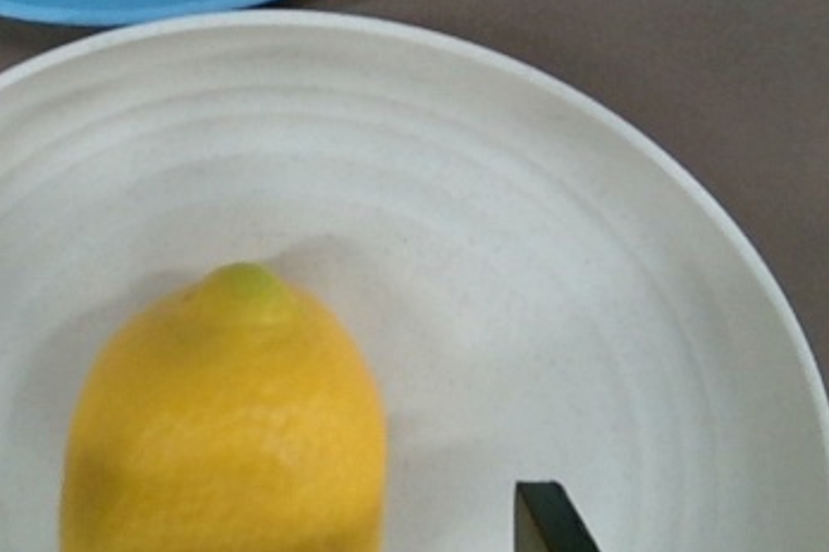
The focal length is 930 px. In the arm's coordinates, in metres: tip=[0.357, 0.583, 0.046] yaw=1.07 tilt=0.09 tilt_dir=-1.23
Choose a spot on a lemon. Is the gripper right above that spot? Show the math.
Lemon: at (220, 500)
Where the gripper would land: (243, 500)
Error right in the image ≈ -0.002 m
Error up in the image ≈ 0.004 m
Image right, in the arm's axes = (cos(yaw), sin(yaw)) = (cos(1.07), sin(1.07)) = (0.480, 0.877)
Image up, in the arm's axes = (-sin(yaw), cos(yaw)) = (-0.877, 0.480)
Move = error right × image right + error up × image up = -0.002 × (0.480, 0.877) + 0.004 × (-0.877, 0.480) = (-0.004, 0.000) m
New position = tip + move = (0.357, 0.583) + (-0.004, 0.000) = (0.353, 0.583) m
Distance to move = √((-0.004)² + 0.000²) = 0.004 m
Lined up (within 0.02 m)? 0.004 < 0.02, so yes
